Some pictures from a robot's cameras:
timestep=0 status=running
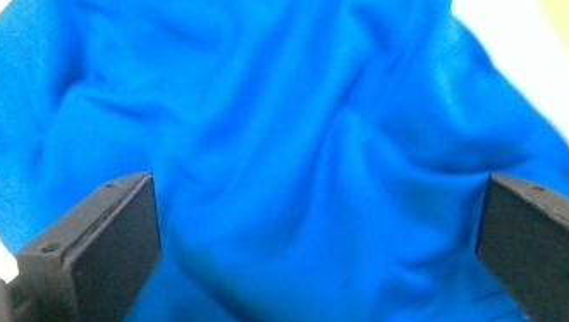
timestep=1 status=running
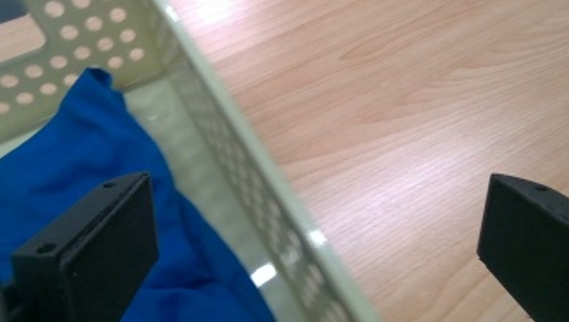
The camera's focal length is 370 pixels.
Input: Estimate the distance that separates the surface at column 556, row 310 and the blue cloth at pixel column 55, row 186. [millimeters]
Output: 239
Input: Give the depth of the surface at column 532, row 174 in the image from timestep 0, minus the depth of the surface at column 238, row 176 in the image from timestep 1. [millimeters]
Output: -100
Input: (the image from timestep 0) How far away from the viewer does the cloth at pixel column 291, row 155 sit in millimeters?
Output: 95
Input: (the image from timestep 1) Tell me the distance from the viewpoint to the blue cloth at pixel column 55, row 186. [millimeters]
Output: 219
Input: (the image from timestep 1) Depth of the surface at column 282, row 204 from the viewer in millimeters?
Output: 135
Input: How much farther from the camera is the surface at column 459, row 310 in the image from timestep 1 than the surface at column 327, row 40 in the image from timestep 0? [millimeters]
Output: 95
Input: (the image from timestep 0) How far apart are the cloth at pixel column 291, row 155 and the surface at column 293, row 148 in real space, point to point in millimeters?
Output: 2
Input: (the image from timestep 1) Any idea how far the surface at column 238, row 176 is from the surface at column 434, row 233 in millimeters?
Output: 116
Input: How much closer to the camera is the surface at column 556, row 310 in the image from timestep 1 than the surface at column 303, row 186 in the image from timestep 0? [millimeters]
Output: 25
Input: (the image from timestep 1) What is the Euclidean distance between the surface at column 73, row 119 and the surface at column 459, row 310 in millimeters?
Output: 252
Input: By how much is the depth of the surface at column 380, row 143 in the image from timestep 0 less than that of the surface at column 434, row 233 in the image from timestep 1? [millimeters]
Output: 117
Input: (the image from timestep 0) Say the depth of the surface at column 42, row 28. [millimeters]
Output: 99
